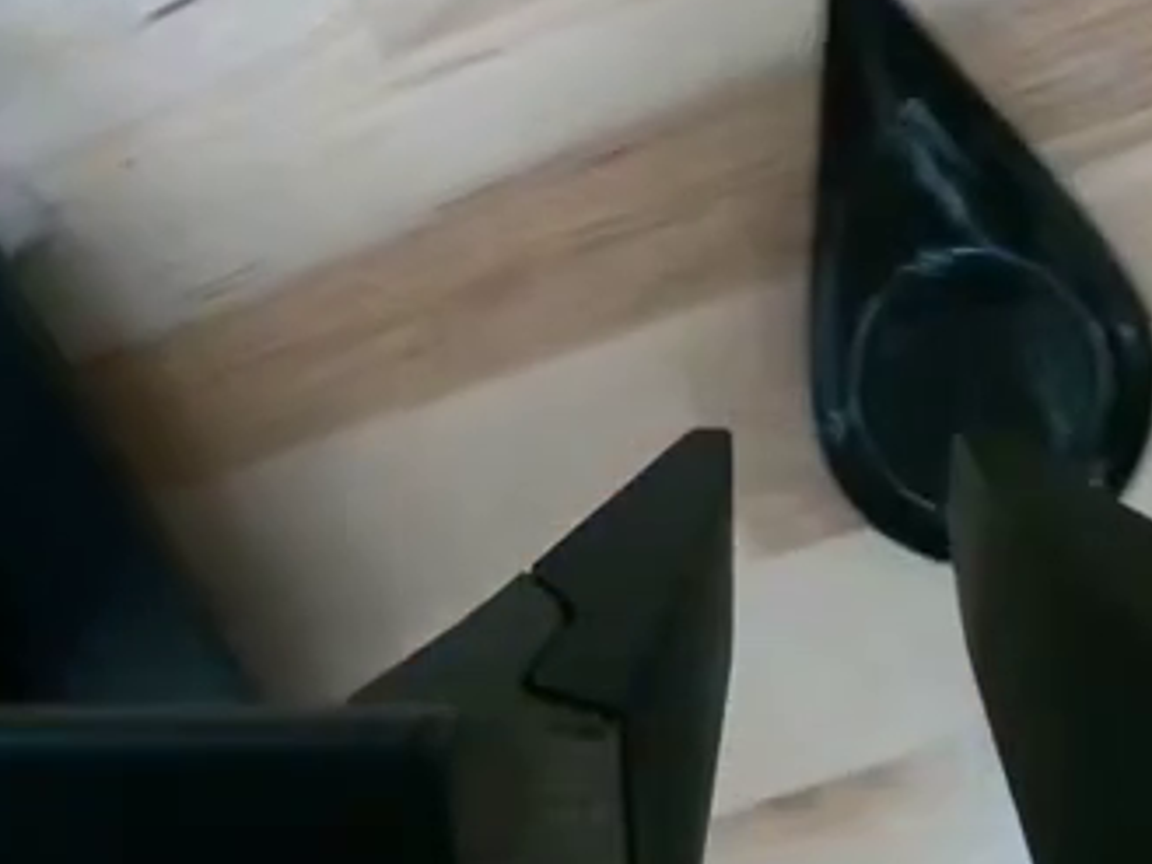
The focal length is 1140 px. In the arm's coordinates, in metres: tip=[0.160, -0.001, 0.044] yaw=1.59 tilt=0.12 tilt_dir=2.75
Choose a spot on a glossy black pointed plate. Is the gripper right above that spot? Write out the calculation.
Glossy black pointed plate: pixel (975, 309)
Spot straight below the gripper: (803, 345)
Offset right in the picture: about 0.022 m
Offset up in the picture: about 0.006 m
Picture right, in the arm's axes = (cos(yaw), sin(yaw)) = (cos(1.59), sin(1.59)) = (-0.019, 1.000)
Picture up, in the arm's axes = (-sin(yaw), cos(yaw)) = (-1.000, -0.019)
Move = offset right * picture right + offset up * picture up = 0.022 * (-0.019, 1.000) + 0.006 * (-1.000, -0.019) = (-0.006, 0.022) m
Goal = tip + move = (0.160, -0.001) + (-0.006, 0.022) = (0.154, 0.021) m
Distance to move = sqrt((-0.006)^2 + 0.022^2) = 0.023 m
Lined up (within 0.02 m)? 0.023 >= 0.02, so no
